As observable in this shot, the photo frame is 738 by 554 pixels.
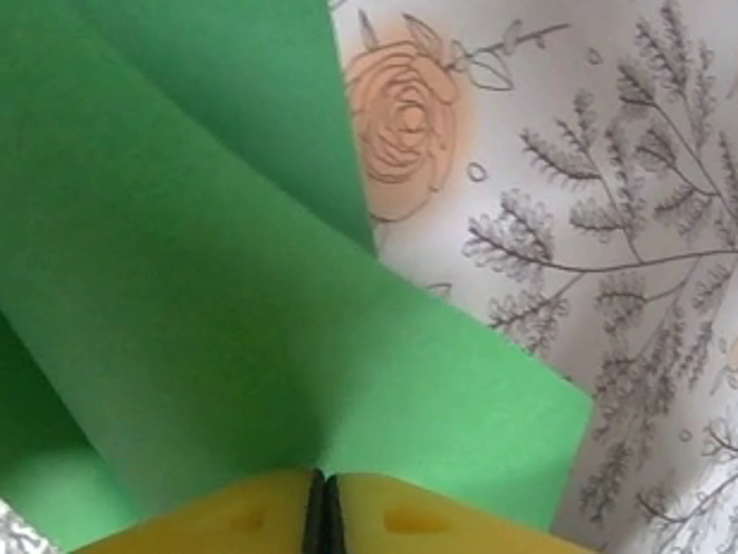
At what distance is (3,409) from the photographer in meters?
0.10

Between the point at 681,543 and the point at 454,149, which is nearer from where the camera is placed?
the point at 454,149

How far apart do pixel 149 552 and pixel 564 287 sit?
4.49 inches

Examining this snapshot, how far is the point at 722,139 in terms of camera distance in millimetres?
210

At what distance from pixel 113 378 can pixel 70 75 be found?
0.03 m

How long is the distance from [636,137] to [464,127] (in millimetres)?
54

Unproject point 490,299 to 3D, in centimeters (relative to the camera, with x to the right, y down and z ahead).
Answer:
(2.0, 0.3, 15.9)

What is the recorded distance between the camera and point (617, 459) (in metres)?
0.20

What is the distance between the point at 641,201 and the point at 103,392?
0.13 m

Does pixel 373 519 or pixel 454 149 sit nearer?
pixel 373 519

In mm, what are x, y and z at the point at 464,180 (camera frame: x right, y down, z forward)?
(15, -15, 147)

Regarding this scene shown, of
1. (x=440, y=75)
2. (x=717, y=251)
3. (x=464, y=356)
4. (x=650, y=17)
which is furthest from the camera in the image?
(x=717, y=251)

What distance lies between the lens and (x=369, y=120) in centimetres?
13.0

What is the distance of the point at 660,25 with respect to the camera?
18.3 cm

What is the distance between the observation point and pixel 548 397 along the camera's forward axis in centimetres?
10.8

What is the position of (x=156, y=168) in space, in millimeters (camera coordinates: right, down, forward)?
(-21, -11, 89)

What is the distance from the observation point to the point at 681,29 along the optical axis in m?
0.19

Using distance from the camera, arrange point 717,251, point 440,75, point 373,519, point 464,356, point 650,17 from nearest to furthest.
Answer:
1. point 373,519
2. point 464,356
3. point 440,75
4. point 650,17
5. point 717,251

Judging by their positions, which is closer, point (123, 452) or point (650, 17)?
point (123, 452)

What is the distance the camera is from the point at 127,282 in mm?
92

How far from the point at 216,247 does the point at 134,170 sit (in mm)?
11

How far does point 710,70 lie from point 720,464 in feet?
0.33

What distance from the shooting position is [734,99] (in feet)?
0.69
